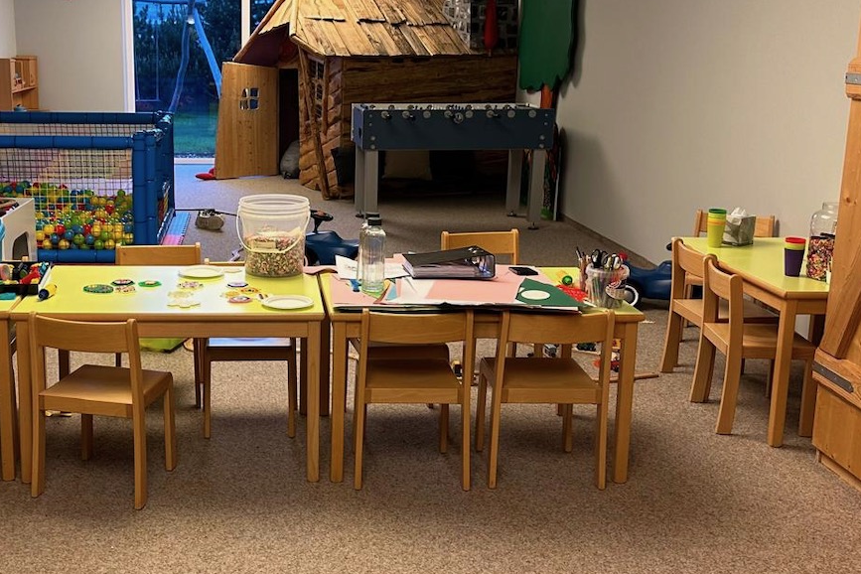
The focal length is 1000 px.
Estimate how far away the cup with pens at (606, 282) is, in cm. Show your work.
Endpoints: (600, 249), (600, 308)
Actual size ~ 20.3 cm
Size in the image = 308 - 249 = 59 px
Depth = focal length * actual size / size in the image = 1000 * 20.3 / 59 = 344.1 cm
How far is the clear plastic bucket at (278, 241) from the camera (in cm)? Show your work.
Endpoints: (273, 194), (273, 277)
Actual size ~ 32.6 cm
Size in the image = 277 - 194 = 83 px
Depth = focal length * actual size / size in the image = 1000 * 32.6 / 83 = 392.8 cm
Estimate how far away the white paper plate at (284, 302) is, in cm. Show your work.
Endpoints: (261, 303), (313, 303)
Actual size ~ 18.3 cm
Size in the image = 313 - 261 = 52 px
Depth = focal length * actual size / size in the image = 1000 * 18.3 / 52 = 351.9 cm
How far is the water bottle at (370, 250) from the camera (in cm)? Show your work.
Endpoints: (370, 214), (370, 295)
Actual size ~ 30.6 cm
Size in the image = 295 - 214 = 81 px
Depth = focal length * actual size / size in the image = 1000 * 30.6 / 81 = 377.8 cm
